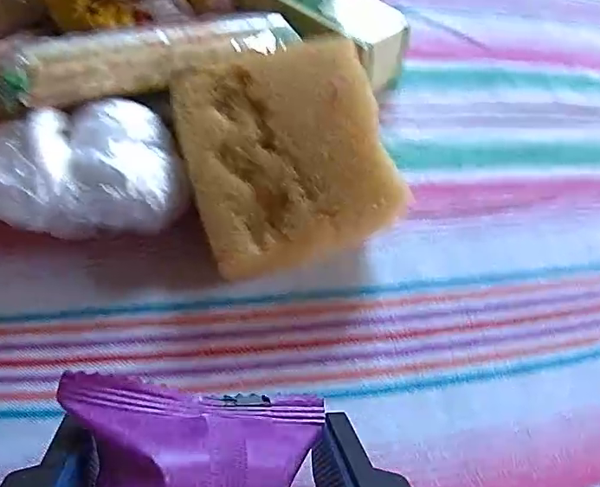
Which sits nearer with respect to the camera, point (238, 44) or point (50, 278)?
point (50, 278)

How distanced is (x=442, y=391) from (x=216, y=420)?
7.4 cm

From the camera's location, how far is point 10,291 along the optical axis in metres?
0.149

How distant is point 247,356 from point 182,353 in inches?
0.72

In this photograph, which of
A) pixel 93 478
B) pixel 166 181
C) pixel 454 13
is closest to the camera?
pixel 93 478

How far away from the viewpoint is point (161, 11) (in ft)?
0.636

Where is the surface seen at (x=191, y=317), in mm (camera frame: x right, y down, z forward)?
(-31, 22, 151)

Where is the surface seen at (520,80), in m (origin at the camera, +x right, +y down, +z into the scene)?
(0.105, -0.075, 0.225)

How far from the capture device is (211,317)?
0.498 feet

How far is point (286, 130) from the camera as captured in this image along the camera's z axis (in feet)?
0.501

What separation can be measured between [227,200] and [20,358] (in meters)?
0.077

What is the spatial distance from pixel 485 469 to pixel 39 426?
12.6 cm

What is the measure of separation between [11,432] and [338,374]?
3.71 inches

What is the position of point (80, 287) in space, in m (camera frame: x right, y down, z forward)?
(-0.066, 0.013, 0.153)

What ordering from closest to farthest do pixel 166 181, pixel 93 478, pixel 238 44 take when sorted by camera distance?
pixel 93 478 < pixel 166 181 < pixel 238 44

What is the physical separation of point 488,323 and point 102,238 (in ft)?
0.410

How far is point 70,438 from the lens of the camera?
91mm

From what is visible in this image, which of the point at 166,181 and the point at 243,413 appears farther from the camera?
the point at 166,181

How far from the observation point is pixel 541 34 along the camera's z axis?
250mm

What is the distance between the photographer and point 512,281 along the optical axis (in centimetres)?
16.7

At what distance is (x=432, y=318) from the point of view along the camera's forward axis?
157 millimetres

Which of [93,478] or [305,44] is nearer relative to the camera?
[93,478]

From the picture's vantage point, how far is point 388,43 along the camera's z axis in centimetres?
19.2
